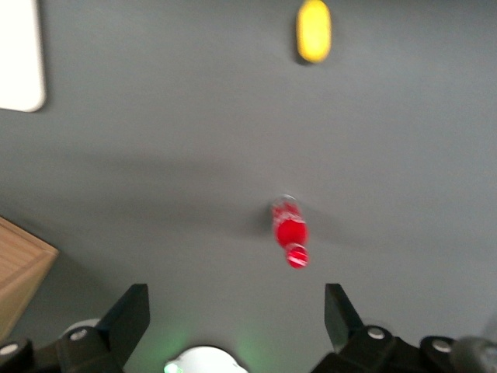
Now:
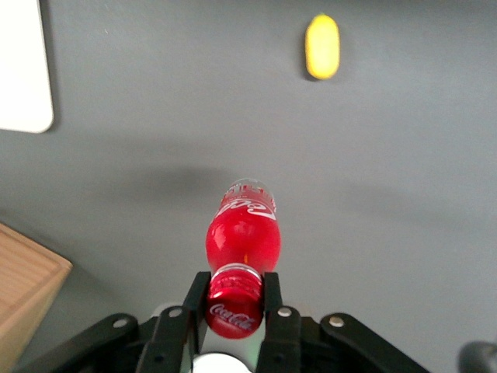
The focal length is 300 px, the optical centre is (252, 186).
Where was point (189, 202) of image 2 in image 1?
[180, 186]
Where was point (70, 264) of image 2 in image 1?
[56, 251]
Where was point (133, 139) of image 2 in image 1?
[125, 120]
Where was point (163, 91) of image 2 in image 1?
[156, 72]
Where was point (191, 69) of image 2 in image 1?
[184, 51]
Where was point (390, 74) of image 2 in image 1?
[379, 59]
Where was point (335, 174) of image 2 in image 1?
[325, 159]
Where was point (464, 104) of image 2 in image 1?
[451, 91]
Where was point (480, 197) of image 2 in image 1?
[467, 185]
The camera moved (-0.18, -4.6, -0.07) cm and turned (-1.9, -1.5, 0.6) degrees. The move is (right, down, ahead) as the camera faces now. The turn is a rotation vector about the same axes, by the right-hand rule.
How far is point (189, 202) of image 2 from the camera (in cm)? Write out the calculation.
Same point in image 1: (180, 186)
Lens distortion: small
Without the rotation = (180, 186) rotated by (1.9, 1.5, -0.6) degrees = (188, 177)
Disparity in y = 177 - 202 = -25 px
Pixels from centre = 177 - 186 = -9 px
Depth = (focal length · move down - pixels from centre · move ahead) / disparity = (300 · (-4.6) - (-9) · (-0.07)) / (-25) = (-1380 - 0.63) / (-25) = -1380.63 / (-25) = 55.2 cm
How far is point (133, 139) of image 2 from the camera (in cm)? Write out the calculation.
Same point in image 1: (125, 120)
Lens distortion: small
Without the rotation = (125, 120) rotated by (1.9, 1.5, -0.6) degrees = (132, 112)
Disparity in y = 112 - 139 = -27 px
Pixels from centre = 112 - 186 = -74 px
Depth = (focal length · move down - pixels from centre · move ahead) / disparity = (300 · (-4.6) - (-74) · (-0.07)) / (-27) = (-1380 - 5.18) / (-27) = -1385.18 / (-27) = 51.3 cm
